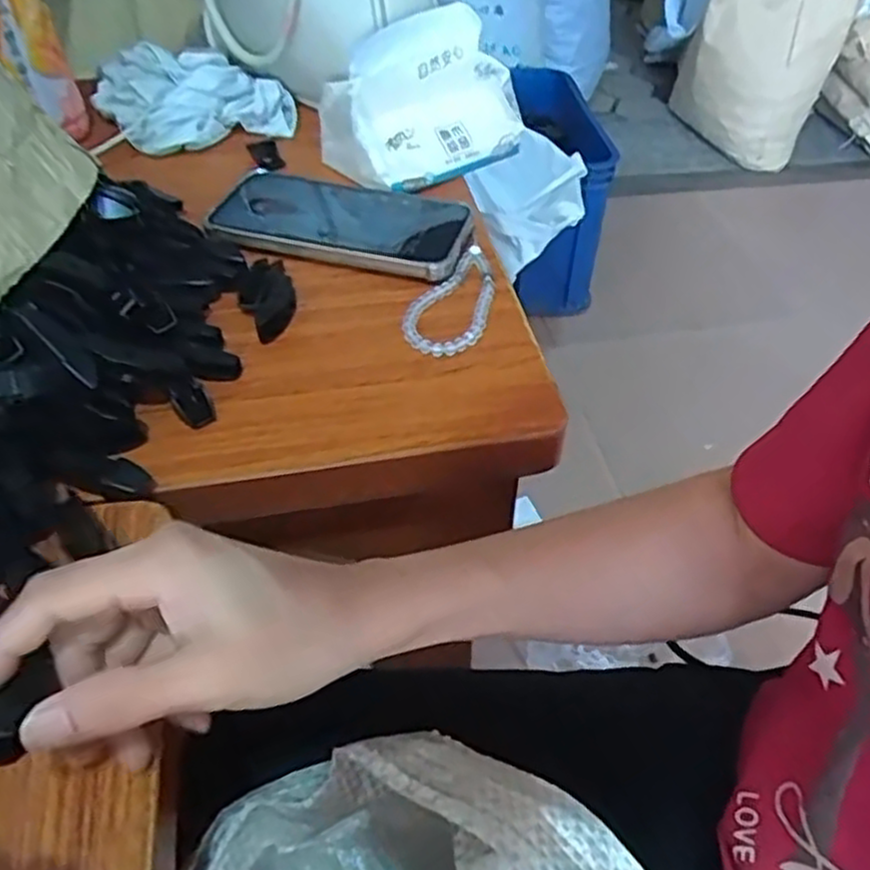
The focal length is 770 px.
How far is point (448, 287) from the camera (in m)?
0.470
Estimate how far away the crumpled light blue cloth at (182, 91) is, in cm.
64.1
